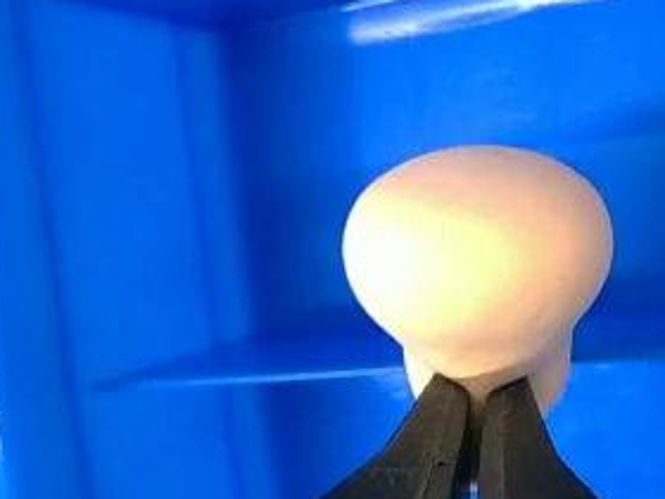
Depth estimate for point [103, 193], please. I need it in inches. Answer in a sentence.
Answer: That's 8.1 inches.
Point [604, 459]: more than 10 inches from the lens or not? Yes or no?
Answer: no
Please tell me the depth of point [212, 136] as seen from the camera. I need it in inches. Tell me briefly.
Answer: Roughly 9.2 inches from the viewpoint.
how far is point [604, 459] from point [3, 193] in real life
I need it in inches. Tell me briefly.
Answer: 5.4 inches
